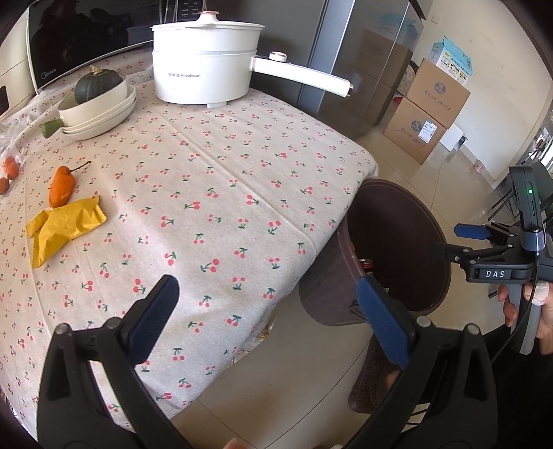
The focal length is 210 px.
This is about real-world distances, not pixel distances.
Question: How far does the spot at (200, 188) sit from the spot at (160, 216)? Reply in plain English.
Answer: Straight-line distance, the spot at (160, 216) to the spot at (200, 188): 0.058 meters.

Question: Report the depth value at the spot at (170, 282). Reply in plain English.
Answer: The z-distance from the camera to the spot at (170, 282) is 0.095 meters.

Question: the spot at (309, 292) vs the spot at (200, 188), which is further away
Reply in plain English.
Answer: For the spot at (309, 292) versus the spot at (200, 188), the deeper object is the spot at (309, 292).

Question: Camera-to-spot at (179, 345) range? Reply in plain English.
Answer: In this image, the depth of the spot at (179, 345) is roughly 0.138 meters.

Question: dist the spot at (170, 282) to the spot at (167, 310)? Reply in plain English.
Answer: The spot at (170, 282) and the spot at (167, 310) are 0.015 meters apart.

Question: Give me the depth of the spot at (256, 335). Reply in plain English.
Answer: Along the camera's viewing axis, the spot at (256, 335) is 0.278 meters out.

